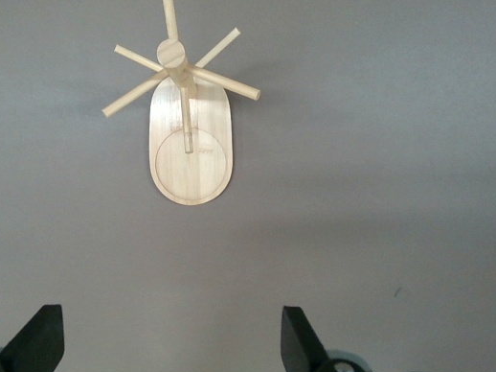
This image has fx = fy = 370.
Operator: What up/down adjustment of the end effector, in its own frame, centers it on the thin bamboo peg near (146, 85)? Use centimeters. Reply in plain English.
Robot: The vertical component of the thin bamboo peg near (146, 85)'s offset from the gripper axis, in the wrist image, is 14.6 cm up.
Operator: need to line the fingers up with the thin bamboo peg near (146, 85), which way, left or right? Reply in plain English.
Robot: Relative to the end effector, the thin bamboo peg near (146, 85) falls on the left.
Operator: What advance is still needed to bring the fingertips level with the thin bamboo peg near (146, 85)? Use centimeters. Reply in plain English.
Robot: The fingertips would draw even with the thin bamboo peg near (146, 85) after a forward move of 22.0 cm.
